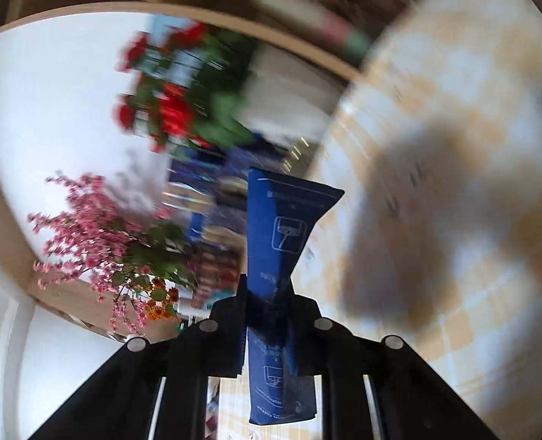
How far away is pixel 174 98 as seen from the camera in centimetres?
25.9

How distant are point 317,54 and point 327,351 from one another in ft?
1.121

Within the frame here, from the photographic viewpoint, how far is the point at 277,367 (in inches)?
3.67

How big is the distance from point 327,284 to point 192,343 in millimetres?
235

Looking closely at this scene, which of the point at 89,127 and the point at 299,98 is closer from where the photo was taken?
the point at 299,98

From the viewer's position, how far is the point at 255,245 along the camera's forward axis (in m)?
0.101

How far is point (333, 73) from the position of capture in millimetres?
340

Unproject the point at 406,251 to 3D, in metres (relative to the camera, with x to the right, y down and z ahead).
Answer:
(0.120, 0.027, 0.180)

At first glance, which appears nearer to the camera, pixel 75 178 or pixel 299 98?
pixel 299 98

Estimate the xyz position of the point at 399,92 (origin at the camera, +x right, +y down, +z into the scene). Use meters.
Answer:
(0.160, -0.158, 0.225)

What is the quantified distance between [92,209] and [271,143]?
693 mm

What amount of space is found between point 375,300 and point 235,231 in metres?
0.628

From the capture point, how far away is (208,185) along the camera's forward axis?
687mm

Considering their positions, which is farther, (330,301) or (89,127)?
(89,127)

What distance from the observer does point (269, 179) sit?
9.9cm

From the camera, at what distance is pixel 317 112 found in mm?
354

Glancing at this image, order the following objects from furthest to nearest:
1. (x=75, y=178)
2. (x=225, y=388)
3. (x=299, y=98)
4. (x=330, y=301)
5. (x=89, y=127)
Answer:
(x=75, y=178)
(x=89, y=127)
(x=225, y=388)
(x=299, y=98)
(x=330, y=301)

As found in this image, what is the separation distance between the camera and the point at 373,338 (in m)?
0.180

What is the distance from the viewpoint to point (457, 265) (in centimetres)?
12.6

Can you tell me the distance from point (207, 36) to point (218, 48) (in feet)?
0.160

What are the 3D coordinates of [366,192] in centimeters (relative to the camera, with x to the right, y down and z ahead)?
(11.3, -3.3, 25.7)

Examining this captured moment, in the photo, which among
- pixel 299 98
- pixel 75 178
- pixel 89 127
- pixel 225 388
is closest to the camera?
pixel 299 98

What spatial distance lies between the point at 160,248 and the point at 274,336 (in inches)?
42.34
